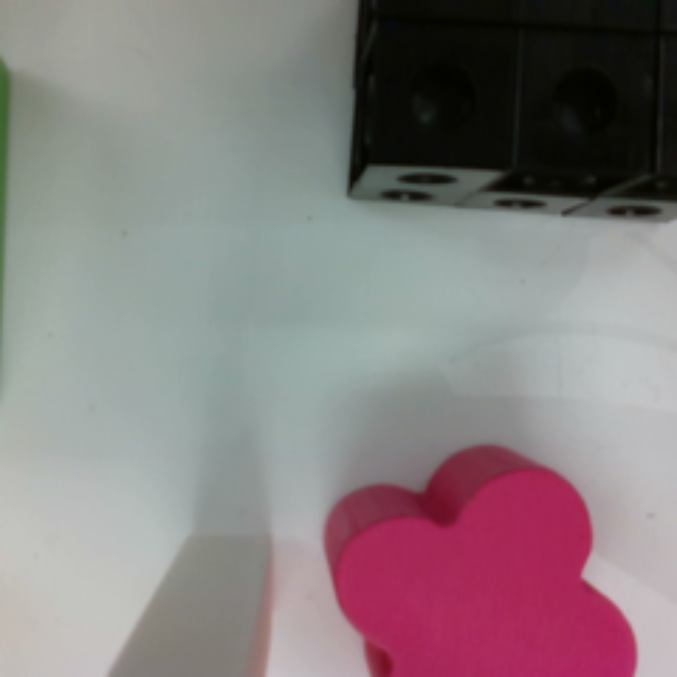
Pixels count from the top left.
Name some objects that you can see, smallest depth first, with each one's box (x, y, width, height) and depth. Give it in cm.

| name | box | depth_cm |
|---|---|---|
| black cube block | [350, 23, 169, 183] | 11.9 |
| black cube block | [468, 28, 189, 186] | 11.9 |
| pink flower-shaped block | [327, 449, 311, 228] | 13.0 |

